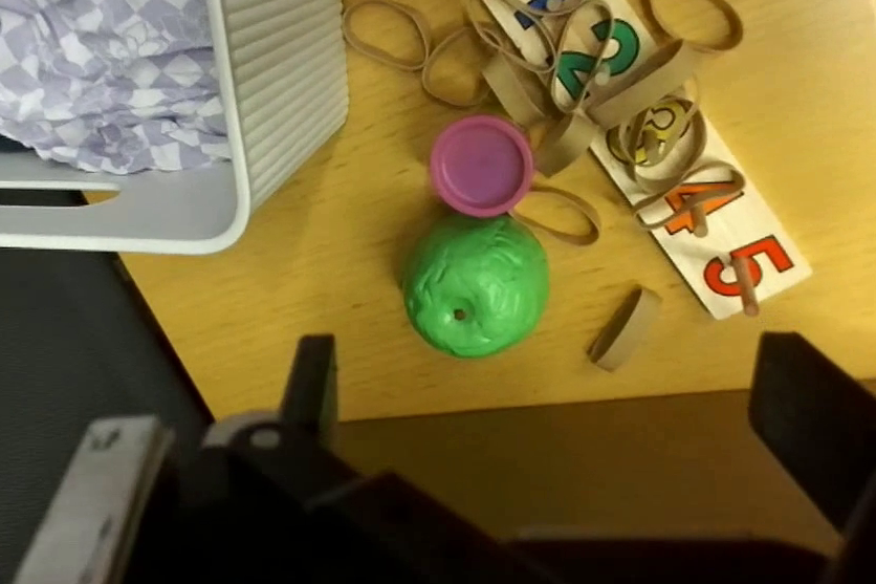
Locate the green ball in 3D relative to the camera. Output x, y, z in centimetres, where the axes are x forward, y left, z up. (38.8, -3.2, -0.2)
